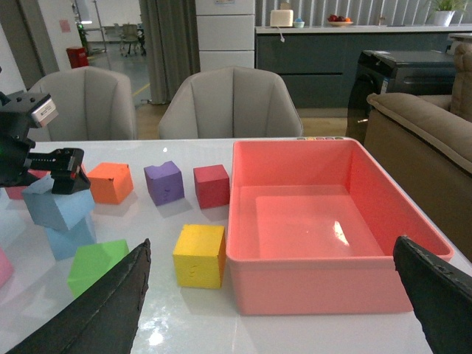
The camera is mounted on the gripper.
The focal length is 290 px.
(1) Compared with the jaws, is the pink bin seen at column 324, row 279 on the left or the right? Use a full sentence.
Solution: For alignment with the pink bin seen at column 324, row 279, the direction of travel is right.
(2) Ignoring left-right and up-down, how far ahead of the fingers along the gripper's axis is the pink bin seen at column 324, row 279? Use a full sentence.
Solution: For the fingertips to be even with the pink bin seen at column 324, row 279, the arm must advance 0.15 m.
